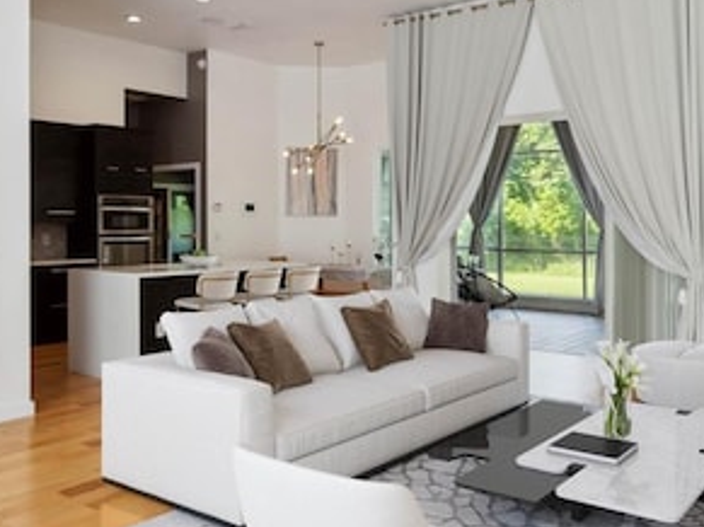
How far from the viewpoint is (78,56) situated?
8.41 m

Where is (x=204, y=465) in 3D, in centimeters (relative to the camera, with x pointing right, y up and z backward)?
(-66, -90, -340)

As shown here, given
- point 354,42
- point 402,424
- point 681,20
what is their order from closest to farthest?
1. point 402,424
2. point 681,20
3. point 354,42

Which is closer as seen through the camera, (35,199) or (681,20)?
(681,20)

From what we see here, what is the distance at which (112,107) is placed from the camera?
8.80m

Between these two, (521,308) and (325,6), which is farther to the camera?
(521,308)

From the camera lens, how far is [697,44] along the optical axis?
19.8ft

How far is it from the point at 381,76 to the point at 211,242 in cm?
319

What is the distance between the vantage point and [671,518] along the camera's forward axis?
9.23 feet

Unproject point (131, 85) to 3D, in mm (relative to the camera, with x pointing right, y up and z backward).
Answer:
(-2671, 2160, -8976)

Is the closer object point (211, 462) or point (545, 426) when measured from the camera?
point (211, 462)

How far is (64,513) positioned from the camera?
11.5 feet

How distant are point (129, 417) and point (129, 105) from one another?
7172 millimetres

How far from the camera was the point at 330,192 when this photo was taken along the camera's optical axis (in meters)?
10.2

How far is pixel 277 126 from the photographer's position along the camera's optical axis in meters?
10.3

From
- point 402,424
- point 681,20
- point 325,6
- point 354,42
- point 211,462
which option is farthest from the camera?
point 354,42

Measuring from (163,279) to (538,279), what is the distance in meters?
5.74

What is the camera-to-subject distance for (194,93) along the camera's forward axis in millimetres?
9502

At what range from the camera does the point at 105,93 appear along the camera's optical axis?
873 cm

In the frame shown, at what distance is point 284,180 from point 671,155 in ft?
17.8

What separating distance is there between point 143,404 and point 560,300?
7812 mm

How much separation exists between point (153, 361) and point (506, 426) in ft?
6.27

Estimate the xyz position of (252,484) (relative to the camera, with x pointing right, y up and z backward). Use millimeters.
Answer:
(-271, -595, -2062)
